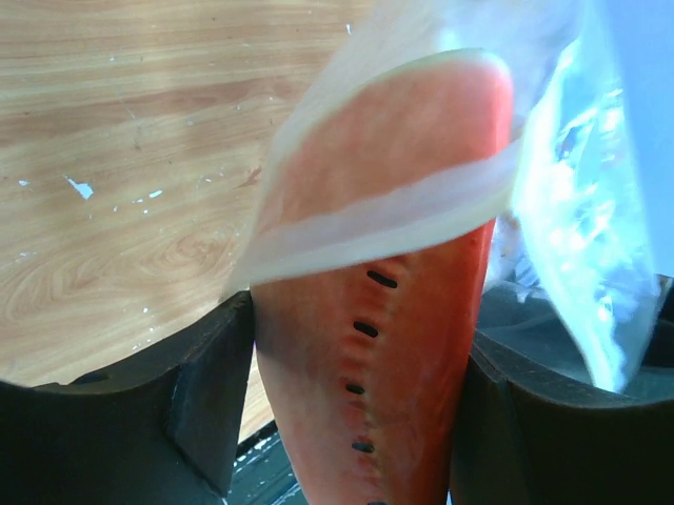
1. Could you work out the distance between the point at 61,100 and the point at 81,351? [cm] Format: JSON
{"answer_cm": 15.1}
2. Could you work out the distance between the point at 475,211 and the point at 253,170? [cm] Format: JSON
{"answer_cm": 26.0}
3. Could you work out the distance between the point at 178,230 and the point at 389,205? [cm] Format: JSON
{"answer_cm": 23.2}
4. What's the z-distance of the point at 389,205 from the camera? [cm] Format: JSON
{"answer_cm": 8.9}
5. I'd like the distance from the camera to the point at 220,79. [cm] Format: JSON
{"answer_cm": 29.1}
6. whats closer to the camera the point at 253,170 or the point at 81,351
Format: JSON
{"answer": "point at 81,351"}
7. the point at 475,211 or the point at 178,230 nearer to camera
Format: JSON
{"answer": "point at 475,211"}
